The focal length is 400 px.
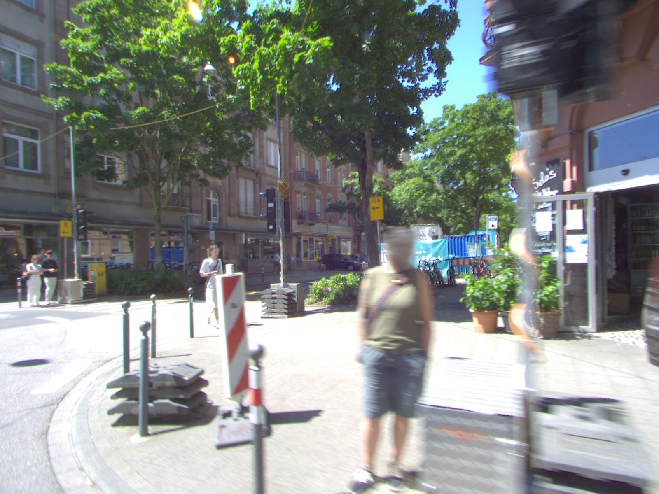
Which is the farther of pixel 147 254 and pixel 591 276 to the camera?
pixel 147 254

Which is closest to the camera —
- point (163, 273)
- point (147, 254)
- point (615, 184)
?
point (615, 184)

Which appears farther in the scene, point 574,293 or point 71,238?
point 71,238

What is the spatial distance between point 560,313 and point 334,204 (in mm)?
38258

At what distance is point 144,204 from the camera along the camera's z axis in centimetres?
2304

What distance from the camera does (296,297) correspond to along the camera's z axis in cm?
1059

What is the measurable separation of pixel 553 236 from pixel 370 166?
293 inches

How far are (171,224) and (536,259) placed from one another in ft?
68.8

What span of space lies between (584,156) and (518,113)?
568 centimetres

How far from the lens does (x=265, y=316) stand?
10437mm

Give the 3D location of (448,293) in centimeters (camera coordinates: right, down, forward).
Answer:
(400, 152, 1343)

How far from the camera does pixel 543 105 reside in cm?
189

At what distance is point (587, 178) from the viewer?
617 cm

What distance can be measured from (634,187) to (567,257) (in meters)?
1.29

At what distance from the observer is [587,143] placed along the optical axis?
6.11 metres

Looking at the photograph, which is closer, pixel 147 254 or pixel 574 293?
pixel 574 293

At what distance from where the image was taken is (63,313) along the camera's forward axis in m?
11.4

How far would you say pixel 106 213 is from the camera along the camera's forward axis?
2117cm

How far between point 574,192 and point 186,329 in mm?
7958

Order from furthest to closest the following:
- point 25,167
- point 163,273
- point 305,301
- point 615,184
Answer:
point 25,167
point 163,273
point 305,301
point 615,184

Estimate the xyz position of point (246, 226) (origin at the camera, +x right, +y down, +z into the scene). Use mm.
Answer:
(-6215, -1506, 30801)

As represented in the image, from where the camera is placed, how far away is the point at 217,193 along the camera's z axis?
28.5m

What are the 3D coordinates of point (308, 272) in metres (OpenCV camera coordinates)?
(-1.71, 2.00, 33.23)
